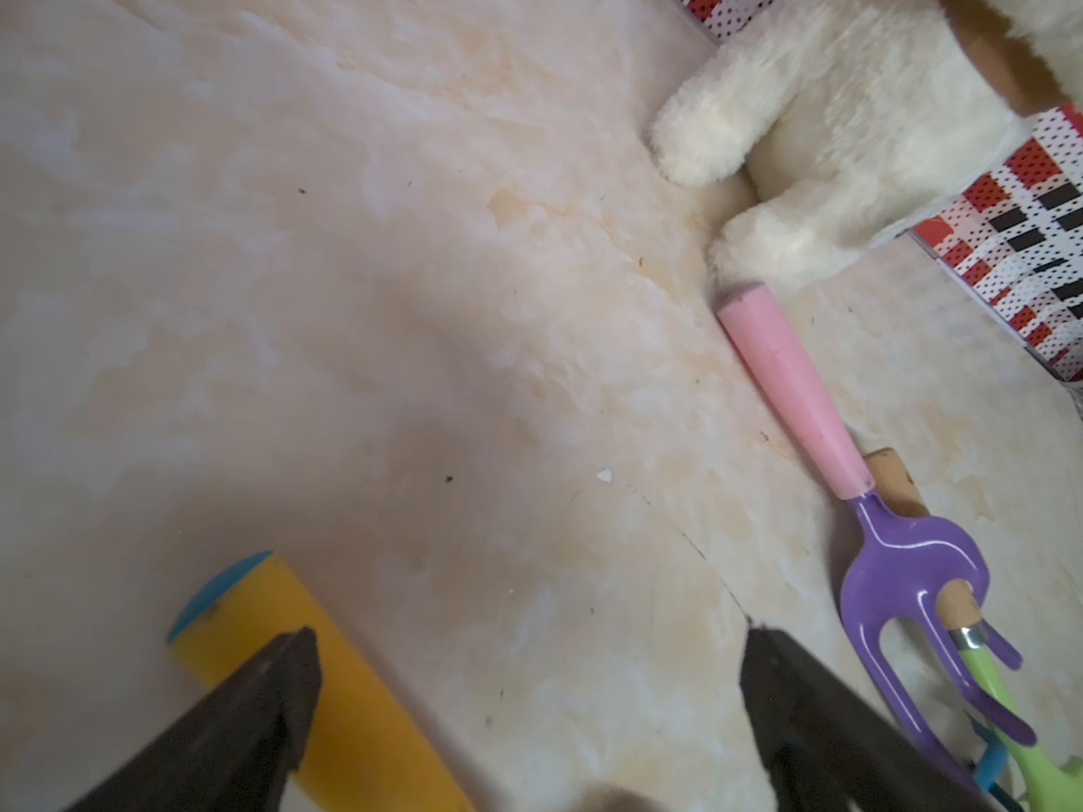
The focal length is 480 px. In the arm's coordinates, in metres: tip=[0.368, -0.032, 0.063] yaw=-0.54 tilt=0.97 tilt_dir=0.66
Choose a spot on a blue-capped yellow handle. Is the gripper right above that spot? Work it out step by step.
Blue-capped yellow handle: pixel (369, 723)
Going straight down, the gripper lands at: (442, 640)
Offset right in the picture ≈ -0.022 m
Offset up in the picture ≈ -0.016 m
Picture right, in the arm's axes = (cos(yaw), sin(yaw)) = (cos(-0.54), sin(-0.54)) = (0.858, -0.514)
Picture up, in the arm's axes = (-sin(yaw), cos(yaw)) = (0.514, 0.858)
Move = offset right * picture right + offset up * picture up = -0.022 * (0.858, -0.514) + (-0.016) * (0.514, 0.858) = (-0.027, -0.002) m
Target = tip + move = (0.368, -0.032) + (-0.027, -0.002) = (0.341, -0.034) m
Length of the move = sqrt((-0.027)^2 + (-0.002)^2) = 0.027 m
Lined up (within 0.02 m)? 0.027 >= 0.02, so no
